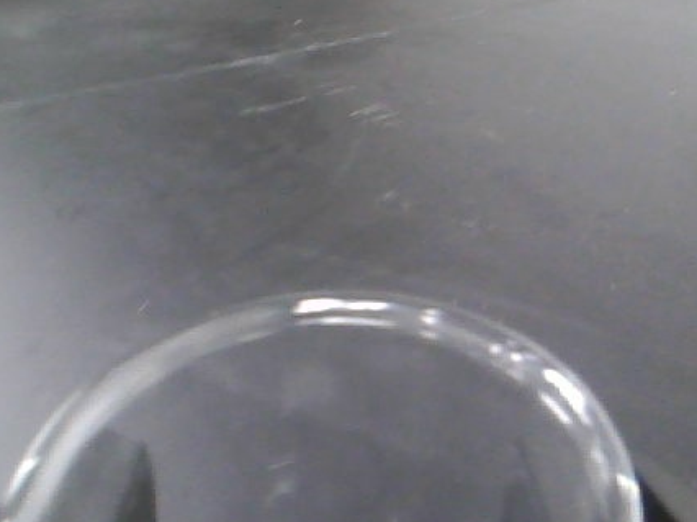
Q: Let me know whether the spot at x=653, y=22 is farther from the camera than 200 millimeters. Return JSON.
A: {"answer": true}
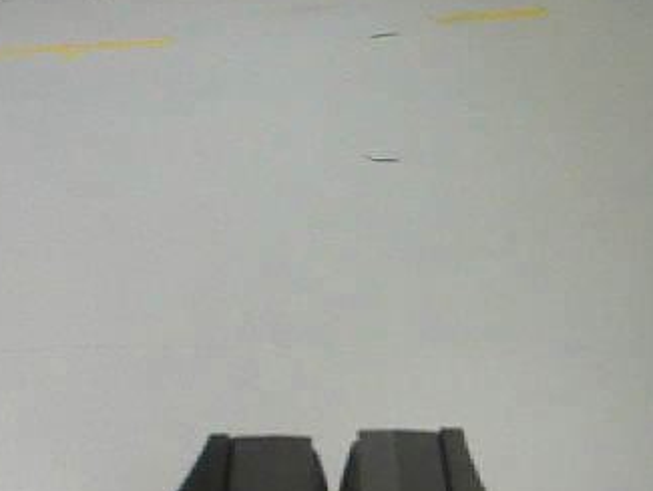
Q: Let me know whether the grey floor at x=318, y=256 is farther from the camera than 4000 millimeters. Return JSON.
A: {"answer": false}
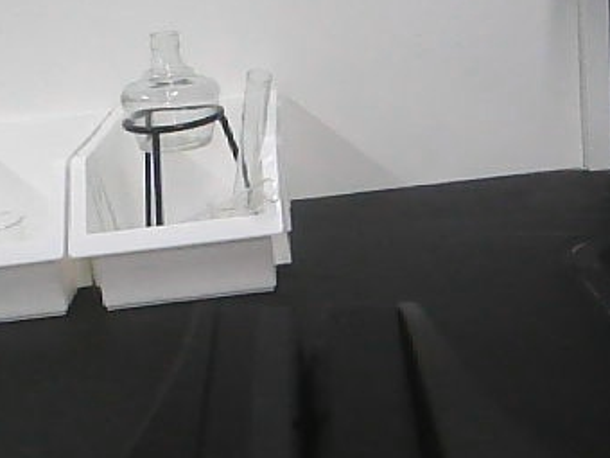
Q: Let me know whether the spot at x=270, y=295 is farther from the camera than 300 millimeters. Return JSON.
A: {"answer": true}
